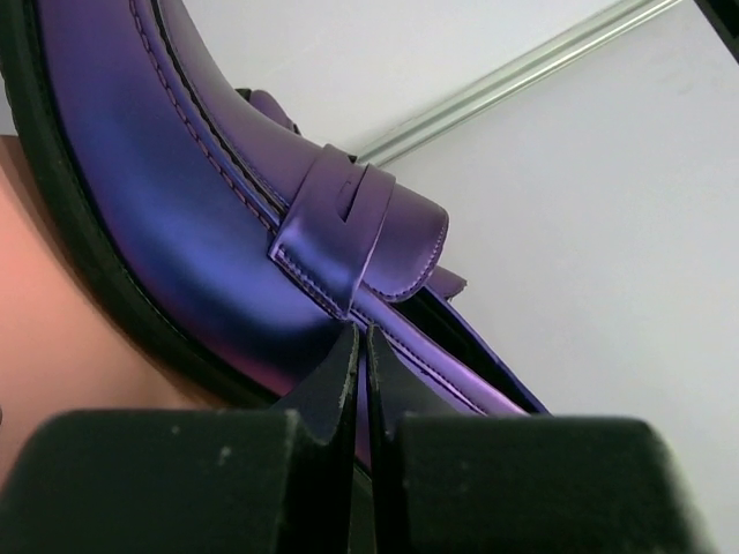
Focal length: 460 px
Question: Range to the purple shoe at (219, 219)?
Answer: 130 mm

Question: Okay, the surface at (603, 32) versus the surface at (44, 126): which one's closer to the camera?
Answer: the surface at (44, 126)

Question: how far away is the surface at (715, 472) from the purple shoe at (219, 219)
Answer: 646 mm

